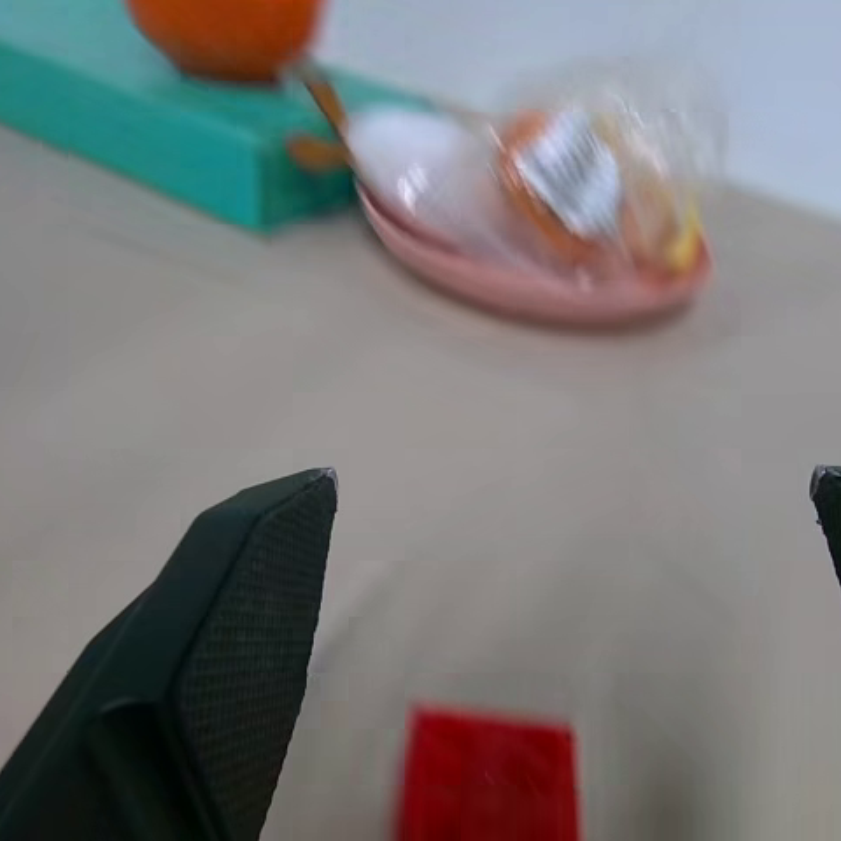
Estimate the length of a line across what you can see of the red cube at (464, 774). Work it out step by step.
True size ≈ 3.0 cm
Edges: (403, 774), (575, 774)
Size in pixels = 575 − 403 = 172 px
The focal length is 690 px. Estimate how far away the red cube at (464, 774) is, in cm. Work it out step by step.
Depth = focal length × true size / size in pixels = 690 × 3.0 / 172 = 12.0 cm
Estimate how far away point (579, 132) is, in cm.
30.6
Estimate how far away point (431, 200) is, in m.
0.304
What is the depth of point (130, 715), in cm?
5.6
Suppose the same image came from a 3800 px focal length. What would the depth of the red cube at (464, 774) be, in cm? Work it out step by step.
Depth = focal length × true size / size in pixels = 3800 × 3.0 / 172 = 66.3 cm
